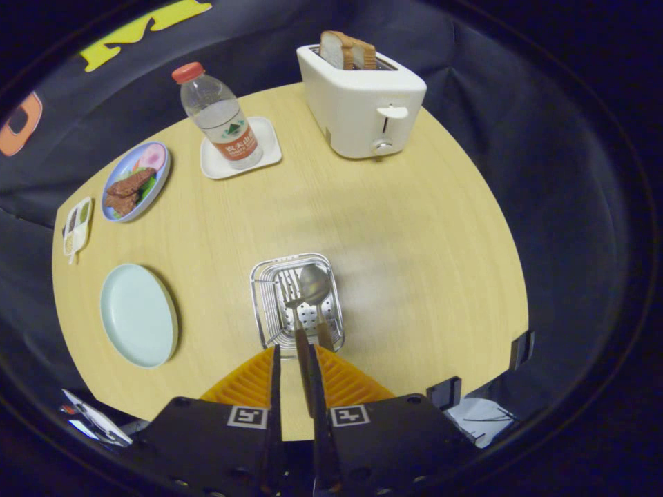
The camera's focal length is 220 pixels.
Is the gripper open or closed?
Nearly closed, around a utensil handle.

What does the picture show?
A gripper reaches over a light wooden table holding a toaster with bread, a water bottle on a white plate, a plate of food, an empty pale plate, and a metal basket with utensils.

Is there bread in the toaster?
Yes, there is bread sticking out of the toaster.

What's the camera's distance to the table at pixel (x=399, y=277)? Give it in cm. Number only.
29.4

